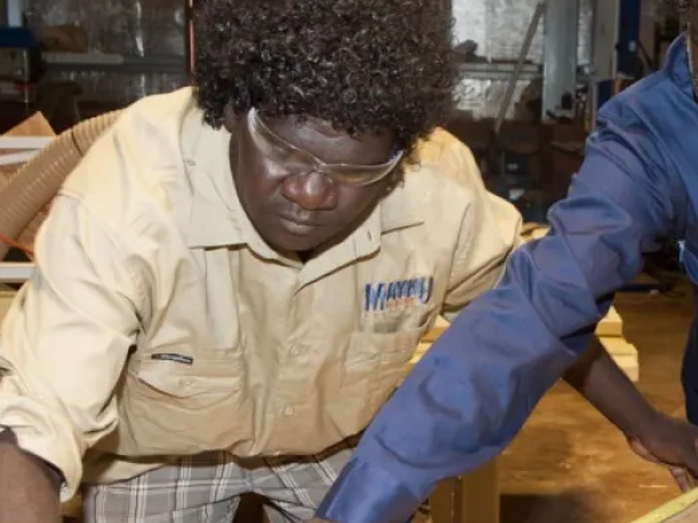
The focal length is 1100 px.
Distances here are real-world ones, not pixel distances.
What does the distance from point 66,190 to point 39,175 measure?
1922mm

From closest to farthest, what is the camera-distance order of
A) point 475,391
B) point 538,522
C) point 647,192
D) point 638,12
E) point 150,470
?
point 475,391 → point 647,192 → point 150,470 → point 538,522 → point 638,12

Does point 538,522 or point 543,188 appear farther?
point 543,188

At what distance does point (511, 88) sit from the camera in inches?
363

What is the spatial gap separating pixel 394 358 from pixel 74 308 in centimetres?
64

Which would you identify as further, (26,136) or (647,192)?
(26,136)

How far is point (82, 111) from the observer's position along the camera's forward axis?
9125mm

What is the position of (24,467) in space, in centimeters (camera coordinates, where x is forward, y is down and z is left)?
(135, 24, 38)

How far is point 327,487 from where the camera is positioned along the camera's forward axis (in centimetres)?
215

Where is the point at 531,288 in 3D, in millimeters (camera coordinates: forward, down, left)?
(1447, 36, -243)

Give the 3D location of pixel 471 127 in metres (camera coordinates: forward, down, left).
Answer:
(9.27, -1.13, -1.04)

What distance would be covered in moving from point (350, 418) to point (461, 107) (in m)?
7.81

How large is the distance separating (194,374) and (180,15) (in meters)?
8.24

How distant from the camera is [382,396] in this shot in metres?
1.99

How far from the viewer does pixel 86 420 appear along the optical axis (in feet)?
4.69

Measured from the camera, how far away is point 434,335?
3.01 meters

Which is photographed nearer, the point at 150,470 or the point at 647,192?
the point at 647,192

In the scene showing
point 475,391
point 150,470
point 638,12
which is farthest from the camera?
point 638,12

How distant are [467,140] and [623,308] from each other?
7.75 feet

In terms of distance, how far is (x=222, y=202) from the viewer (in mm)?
1665

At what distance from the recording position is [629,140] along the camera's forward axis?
1.64 metres

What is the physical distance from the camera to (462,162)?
1.98m

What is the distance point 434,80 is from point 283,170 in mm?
261
